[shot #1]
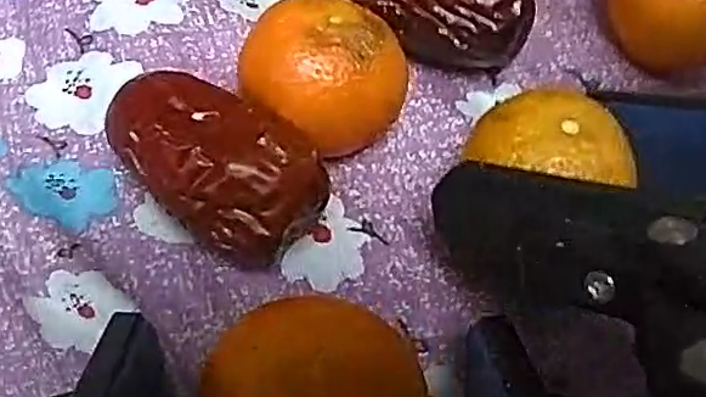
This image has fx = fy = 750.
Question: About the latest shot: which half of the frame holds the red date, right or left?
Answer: left

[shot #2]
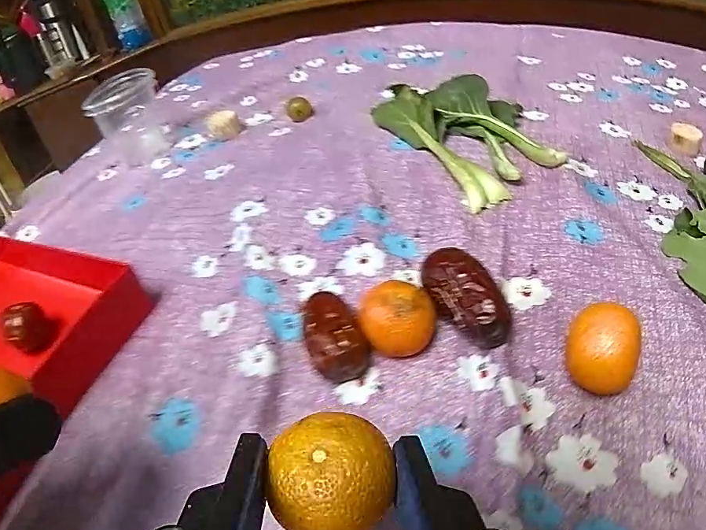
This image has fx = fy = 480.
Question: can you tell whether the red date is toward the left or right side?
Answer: right

